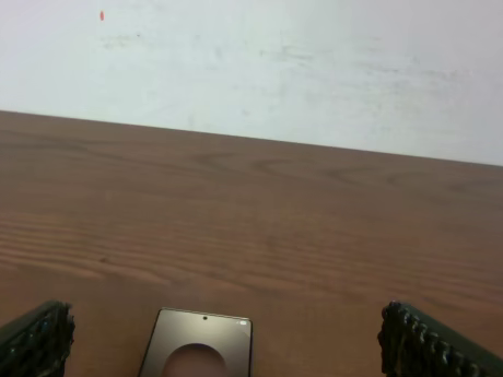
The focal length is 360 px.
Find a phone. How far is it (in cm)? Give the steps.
Location: (197, 361)
Edge pixels: (147, 350), (250, 350)
Apparent span = 250 - 147 = 103 px
Real span ≈ 7.6 cm
Distance from the camera = focal length · real span / apparent span = 360 · 7.6 / 103 = 26.6 cm
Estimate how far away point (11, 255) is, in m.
0.326
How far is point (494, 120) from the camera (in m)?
0.602
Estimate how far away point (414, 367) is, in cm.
8.2
